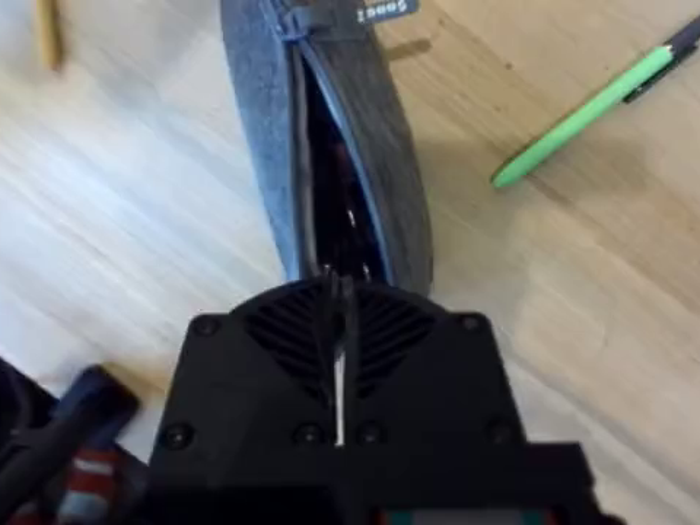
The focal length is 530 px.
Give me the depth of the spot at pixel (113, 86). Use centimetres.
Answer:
33.0
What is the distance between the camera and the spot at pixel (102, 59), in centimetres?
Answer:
32.7
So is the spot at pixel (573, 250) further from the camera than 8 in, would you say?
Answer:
yes
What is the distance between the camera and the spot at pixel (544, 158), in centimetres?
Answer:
31.2
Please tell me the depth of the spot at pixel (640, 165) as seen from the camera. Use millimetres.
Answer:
314
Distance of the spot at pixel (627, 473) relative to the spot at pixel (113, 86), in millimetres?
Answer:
412
